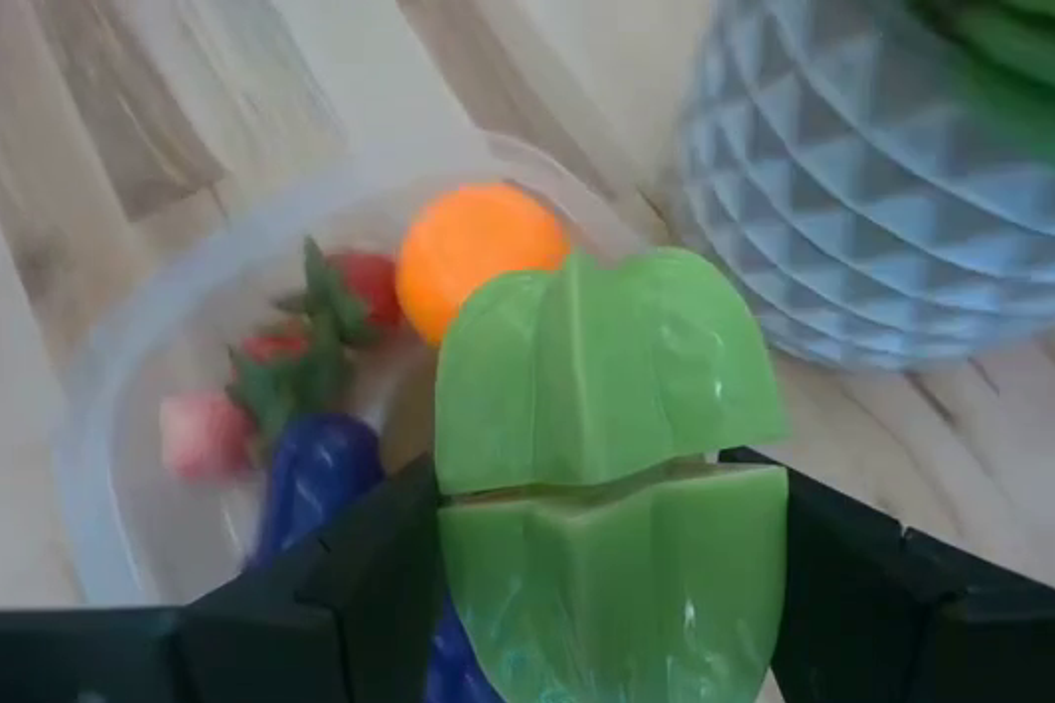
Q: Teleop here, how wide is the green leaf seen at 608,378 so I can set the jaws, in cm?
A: roughly 3.1cm
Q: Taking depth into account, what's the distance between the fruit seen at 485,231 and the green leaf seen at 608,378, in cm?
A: roughly 10.2cm
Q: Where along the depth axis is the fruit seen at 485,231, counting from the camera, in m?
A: roughly 0.177m
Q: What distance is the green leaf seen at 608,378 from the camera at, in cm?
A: roughly 8.4cm
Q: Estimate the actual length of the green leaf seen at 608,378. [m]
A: roughly 0.046m
